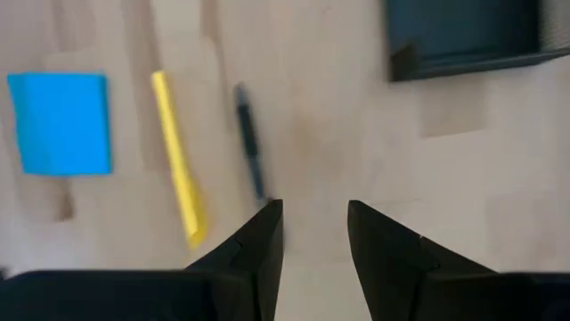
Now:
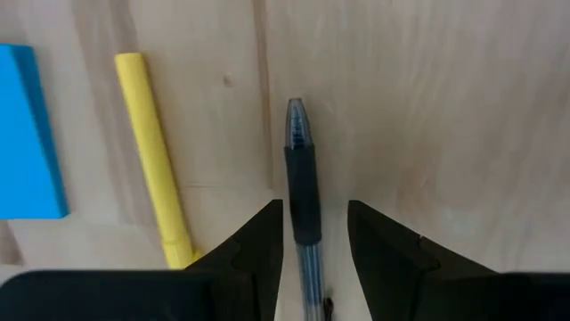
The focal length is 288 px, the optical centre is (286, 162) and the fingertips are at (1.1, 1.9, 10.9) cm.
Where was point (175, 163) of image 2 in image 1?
[179, 126]
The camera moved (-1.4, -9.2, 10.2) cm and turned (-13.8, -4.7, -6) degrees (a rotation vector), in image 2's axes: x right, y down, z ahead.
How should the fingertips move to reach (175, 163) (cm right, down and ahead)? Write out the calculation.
Match in image 1: (179, 126)
Lens distortion: small
Corrected for the turn = (179, 126) rotated by (13.8, 4.7, 6) degrees = (207, 43)
Disparity in y = 43 - 163 = -120 px
Pixels from centre = 43 - 162 = -119 px
Depth = (focal length · move down - pixels from centre · move ahead) / disparity = (288 · (-9.2) - (-119) · 10.2) / (-120) = (-2649.6 - (-1213.8)) / (-120) = -1435.8 / (-120) = 12.0 cm
Right of the camera = (x - centre x) · depth / focal length = (175 - 286) · 12.0 / 288 = -4.6 cm
Down from the camera = (y - centre y) · depth / focal length = (163 - 162) · 12.0 / 288 = 0.0 cm
Offset = (right, down, depth) - fingertips = (-4.6, 0.0, 12.0) - (1.1, 1.9, 10.9) = (-5.7, -1.9, 1.1) cm
Between the fingers? no
